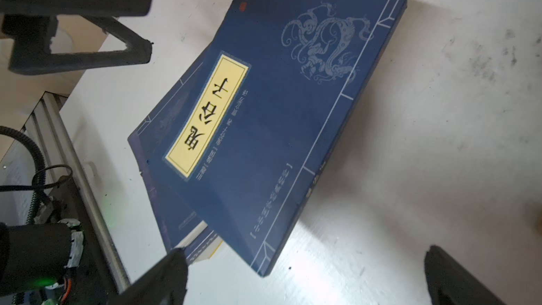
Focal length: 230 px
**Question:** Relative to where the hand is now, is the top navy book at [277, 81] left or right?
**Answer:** Left

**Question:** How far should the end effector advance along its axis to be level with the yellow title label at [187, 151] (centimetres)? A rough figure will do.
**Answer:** 9cm

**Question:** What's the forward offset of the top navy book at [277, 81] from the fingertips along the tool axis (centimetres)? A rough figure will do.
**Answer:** 10cm

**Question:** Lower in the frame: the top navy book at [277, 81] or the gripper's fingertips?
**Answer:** The gripper's fingertips

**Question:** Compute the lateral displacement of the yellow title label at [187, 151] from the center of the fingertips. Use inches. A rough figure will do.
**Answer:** 4in to the left

